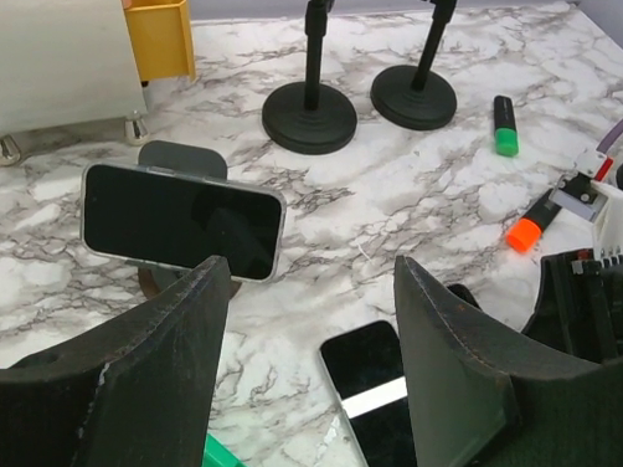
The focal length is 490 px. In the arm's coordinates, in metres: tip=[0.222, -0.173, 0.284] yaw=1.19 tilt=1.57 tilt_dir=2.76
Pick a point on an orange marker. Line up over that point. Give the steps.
Orange marker: pixel (524, 234)
Where the gripper would land: (270, 465)
Gap right in the picture ≈ 0.243 m
Gap up in the picture ≈ 0.219 m
Picture right, in the arm's axes = (cos(yaw), sin(yaw)) = (cos(1.19), sin(1.19)) = (0.372, 0.928)
Picture up, in the arm's axes = (-sin(yaw), cos(yaw)) = (-0.928, 0.372)
Move = gap right × picture right + gap up × picture up = 0.243 × (0.372, 0.928) + 0.219 × (-0.928, 0.372) = (-0.113, 0.307) m
New position = tip + move = (0.222, -0.173) + (-0.113, 0.307) = (0.109, 0.134) m
Length of the move = √((-0.113)² + 0.307²) = 0.327 m
Already lined up (within 0.02 m)? 0.327 ≥ 0.02, so no
